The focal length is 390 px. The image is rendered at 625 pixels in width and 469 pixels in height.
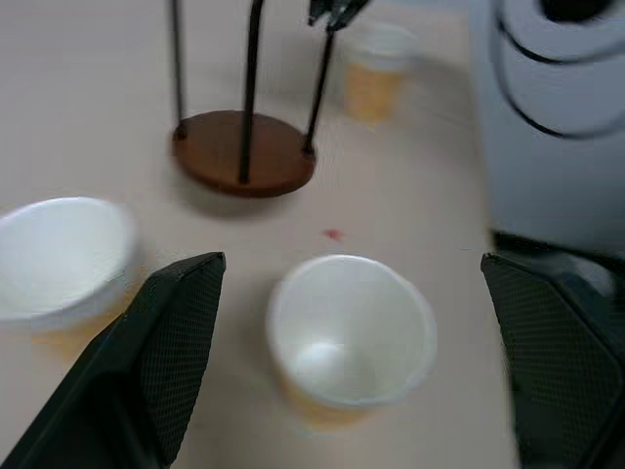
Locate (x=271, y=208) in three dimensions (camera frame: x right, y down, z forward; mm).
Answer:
(-34, -23, 323)

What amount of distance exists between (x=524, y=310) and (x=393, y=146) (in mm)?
330

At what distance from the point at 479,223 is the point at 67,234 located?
12.07 inches

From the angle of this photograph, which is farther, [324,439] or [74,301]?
[324,439]

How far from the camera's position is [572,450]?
67mm

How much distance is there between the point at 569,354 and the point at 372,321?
0.505 feet

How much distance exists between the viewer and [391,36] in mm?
375

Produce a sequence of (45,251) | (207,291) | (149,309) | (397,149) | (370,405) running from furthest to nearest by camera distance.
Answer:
(397,149), (45,251), (370,405), (207,291), (149,309)

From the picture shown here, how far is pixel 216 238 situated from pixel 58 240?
4.32 inches

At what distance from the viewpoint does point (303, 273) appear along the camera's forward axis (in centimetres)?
19.2

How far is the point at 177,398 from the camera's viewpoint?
2.81 inches

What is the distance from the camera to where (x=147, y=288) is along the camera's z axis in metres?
0.073

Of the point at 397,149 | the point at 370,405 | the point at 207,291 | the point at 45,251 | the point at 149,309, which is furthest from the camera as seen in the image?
the point at 397,149

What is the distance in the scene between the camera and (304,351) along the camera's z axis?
0.237 m

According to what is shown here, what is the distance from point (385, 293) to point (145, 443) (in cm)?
15.6

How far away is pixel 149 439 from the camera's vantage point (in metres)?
0.064

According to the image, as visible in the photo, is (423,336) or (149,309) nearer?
(149,309)

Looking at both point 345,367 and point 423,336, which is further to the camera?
point 345,367

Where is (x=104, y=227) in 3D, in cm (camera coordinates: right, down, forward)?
(-11.4, -0.5, 21.0)

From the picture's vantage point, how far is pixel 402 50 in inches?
14.41

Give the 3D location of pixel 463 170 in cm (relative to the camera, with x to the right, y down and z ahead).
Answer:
(14.8, -6.5, 37.7)

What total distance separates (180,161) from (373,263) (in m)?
0.166

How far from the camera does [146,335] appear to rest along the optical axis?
0.062 metres
